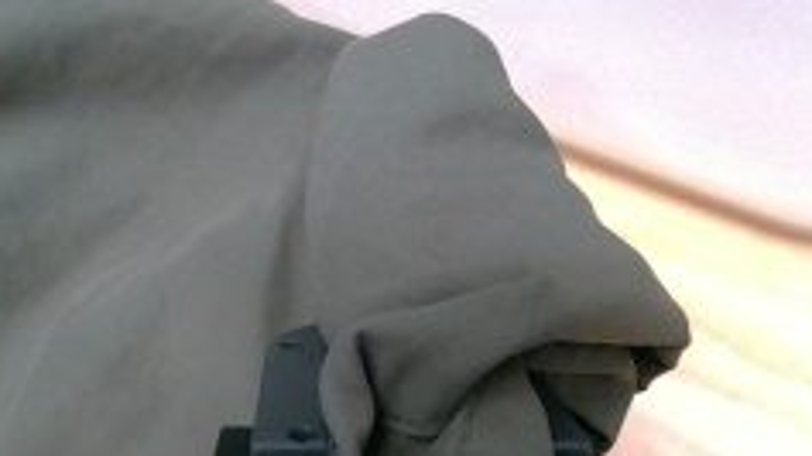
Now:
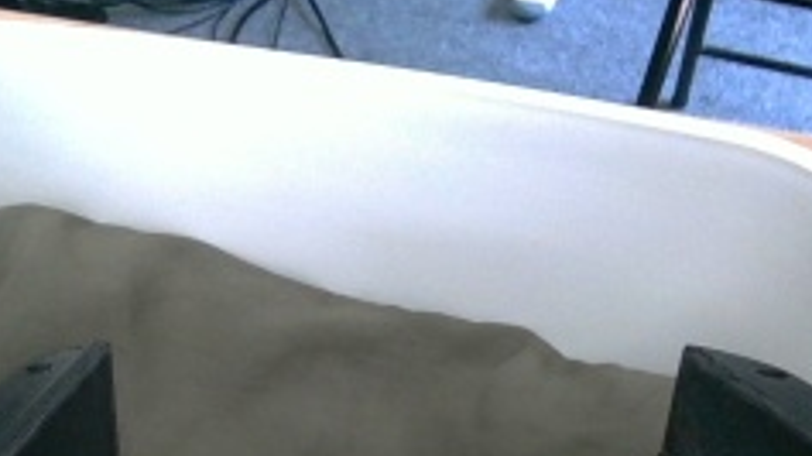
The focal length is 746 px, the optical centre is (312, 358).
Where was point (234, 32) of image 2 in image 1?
out of view
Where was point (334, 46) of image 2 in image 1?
out of view
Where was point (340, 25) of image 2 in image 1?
out of view
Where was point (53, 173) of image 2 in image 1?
out of view
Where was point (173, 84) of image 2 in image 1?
out of view
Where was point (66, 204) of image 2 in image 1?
out of view
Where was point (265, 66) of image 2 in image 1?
out of view
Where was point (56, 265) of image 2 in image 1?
out of view
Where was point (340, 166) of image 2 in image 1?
out of view
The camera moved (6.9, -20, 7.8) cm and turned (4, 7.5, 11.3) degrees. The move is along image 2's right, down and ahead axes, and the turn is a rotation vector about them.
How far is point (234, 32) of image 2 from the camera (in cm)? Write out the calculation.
In image 1: out of view, so can't triangulate
Estimated depth ≈ 142.8 cm
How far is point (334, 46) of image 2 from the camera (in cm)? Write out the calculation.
In image 1: out of view, so can't triangulate
Estimated depth ≈ 136.6 cm
